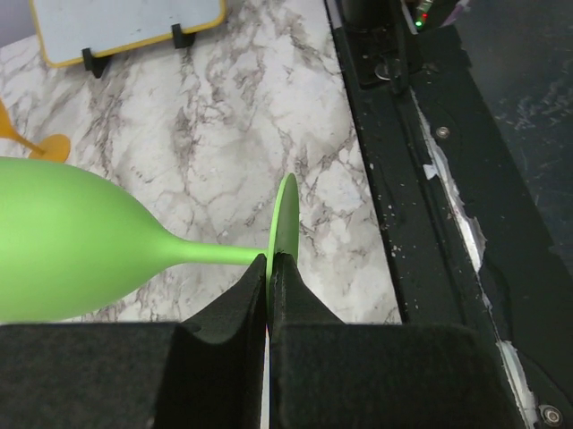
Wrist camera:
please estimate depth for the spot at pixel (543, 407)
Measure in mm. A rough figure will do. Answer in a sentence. The distance between the camera and the spot at pixel (543, 407) comes out to 236mm.
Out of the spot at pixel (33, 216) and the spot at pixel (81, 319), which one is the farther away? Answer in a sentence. As for the spot at pixel (33, 216) and the spot at pixel (81, 319), the farther away is the spot at pixel (81, 319).
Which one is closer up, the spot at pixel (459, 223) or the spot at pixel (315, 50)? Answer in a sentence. Of the spot at pixel (459, 223) and the spot at pixel (315, 50), the shallower in depth is the spot at pixel (459, 223).
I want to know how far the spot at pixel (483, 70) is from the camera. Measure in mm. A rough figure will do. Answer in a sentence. The distance from the camera to the spot at pixel (483, 70) is 352mm.
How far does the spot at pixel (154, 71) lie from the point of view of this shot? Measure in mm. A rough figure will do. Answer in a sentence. Relative to the camera, the spot at pixel (154, 71) sits at a depth of 500mm.
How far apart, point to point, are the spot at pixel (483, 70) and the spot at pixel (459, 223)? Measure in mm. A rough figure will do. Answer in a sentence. The distance separating the spot at pixel (483, 70) and the spot at pixel (459, 223) is roughly 172mm.
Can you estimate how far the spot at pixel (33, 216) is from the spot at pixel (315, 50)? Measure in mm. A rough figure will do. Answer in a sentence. A string stretched from the spot at pixel (315, 50) to the spot at pixel (33, 216) would measure 382mm.
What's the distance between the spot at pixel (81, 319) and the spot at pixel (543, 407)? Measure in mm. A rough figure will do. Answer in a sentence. The estimated distance from the spot at pixel (543, 407) to the spot at pixel (81, 319) is 416mm.
